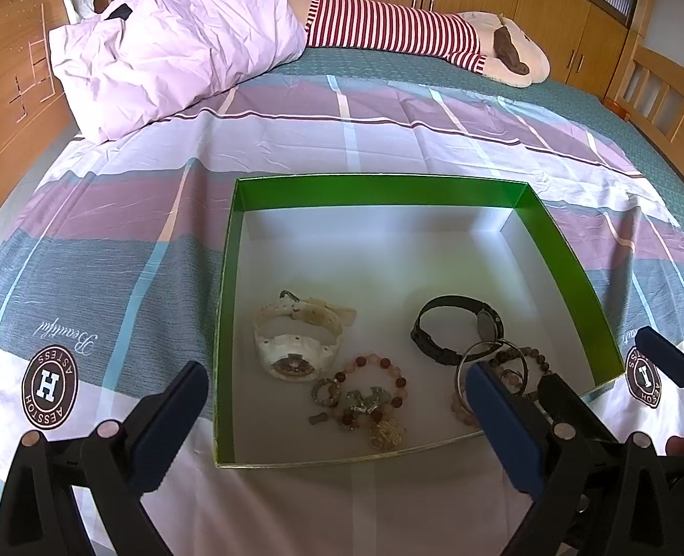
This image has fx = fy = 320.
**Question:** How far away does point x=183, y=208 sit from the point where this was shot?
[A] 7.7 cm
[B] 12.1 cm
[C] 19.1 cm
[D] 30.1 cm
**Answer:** D

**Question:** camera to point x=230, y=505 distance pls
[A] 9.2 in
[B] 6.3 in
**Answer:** B

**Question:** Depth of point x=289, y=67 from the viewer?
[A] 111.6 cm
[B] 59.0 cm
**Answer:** B

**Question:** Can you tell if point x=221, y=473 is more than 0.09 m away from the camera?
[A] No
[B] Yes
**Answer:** B

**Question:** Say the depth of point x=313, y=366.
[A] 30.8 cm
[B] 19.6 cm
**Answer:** B

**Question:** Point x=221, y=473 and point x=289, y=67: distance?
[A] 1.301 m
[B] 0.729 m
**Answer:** B

